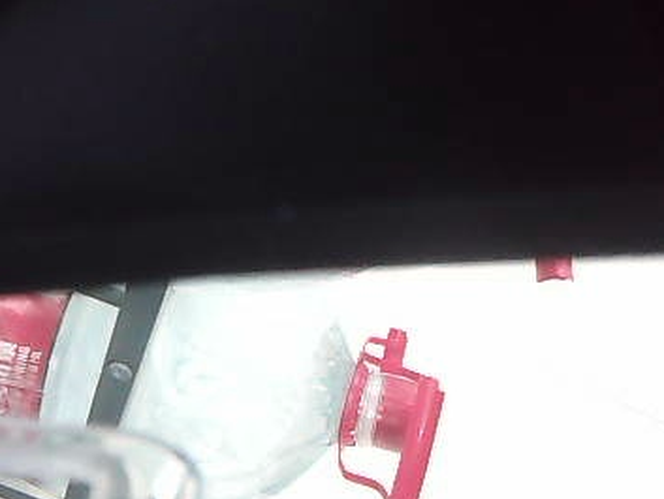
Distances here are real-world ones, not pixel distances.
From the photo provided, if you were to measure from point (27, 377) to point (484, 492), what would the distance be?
0.563 metres

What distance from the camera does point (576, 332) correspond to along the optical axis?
1209 millimetres

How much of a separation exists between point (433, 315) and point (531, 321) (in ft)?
0.492

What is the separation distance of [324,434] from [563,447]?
488mm

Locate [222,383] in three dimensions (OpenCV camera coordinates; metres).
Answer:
(-0.079, 0.097, 0.622)

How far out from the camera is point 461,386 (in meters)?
1.076

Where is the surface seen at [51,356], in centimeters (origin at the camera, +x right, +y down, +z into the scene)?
(-20.8, 8.0, 62.8)

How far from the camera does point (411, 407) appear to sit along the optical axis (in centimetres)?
65.8

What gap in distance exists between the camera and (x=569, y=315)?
1.223m

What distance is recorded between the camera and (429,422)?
63.8 centimetres

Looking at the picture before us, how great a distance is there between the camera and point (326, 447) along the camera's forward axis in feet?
2.298

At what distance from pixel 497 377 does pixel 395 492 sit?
0.499 metres

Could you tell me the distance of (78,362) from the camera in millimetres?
621

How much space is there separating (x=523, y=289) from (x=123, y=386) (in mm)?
853

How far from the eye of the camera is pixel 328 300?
691mm

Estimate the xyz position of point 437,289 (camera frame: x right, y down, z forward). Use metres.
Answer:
(0.142, 0.053, 1.170)

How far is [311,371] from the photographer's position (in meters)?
0.662

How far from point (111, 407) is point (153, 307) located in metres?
0.095
